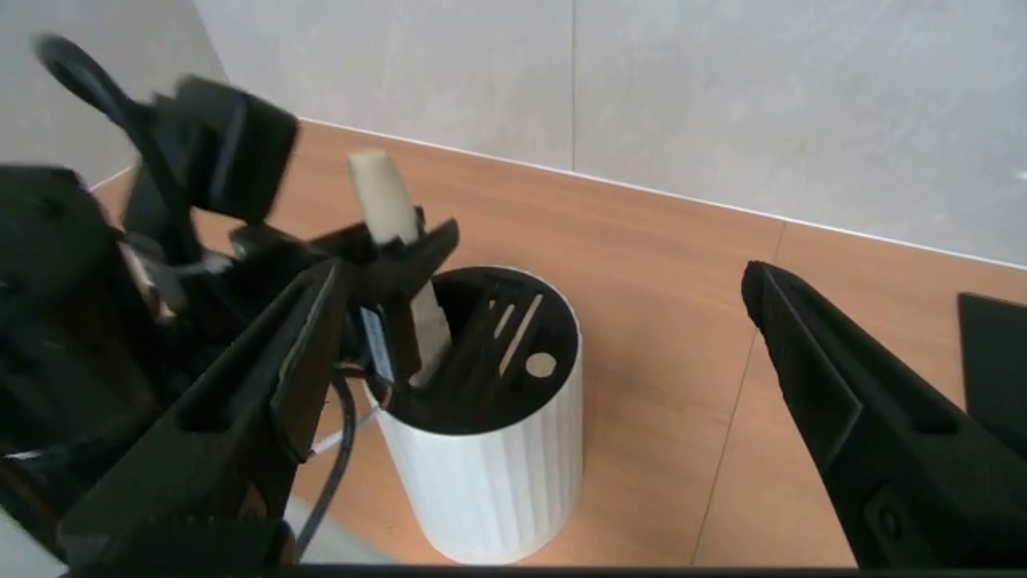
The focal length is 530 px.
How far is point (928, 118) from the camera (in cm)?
55.6
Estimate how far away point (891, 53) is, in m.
0.53
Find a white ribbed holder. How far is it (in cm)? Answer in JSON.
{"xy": [490, 482], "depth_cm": 33.8}
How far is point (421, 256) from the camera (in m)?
0.29
